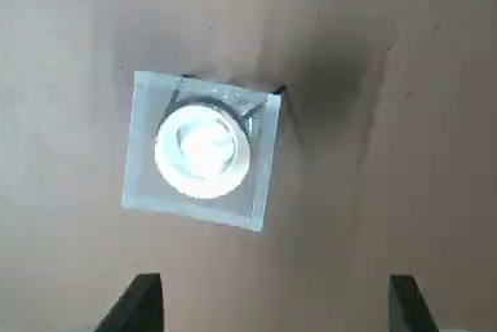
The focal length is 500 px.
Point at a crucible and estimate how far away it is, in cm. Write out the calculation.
Pixel: (200, 149)
Endpoints: (166, 116), (236, 186)
Size in the image = √((236 − 166)² + (186 − 116)²) = 99 px
Physical size ≈ 8.6 cm
Distance = focal length × physical size ÷ size in the image = 500 × 8.6 ÷ 99 = 43.4 cm
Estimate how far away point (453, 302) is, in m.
0.603
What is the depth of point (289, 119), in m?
0.558
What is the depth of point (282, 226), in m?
0.589
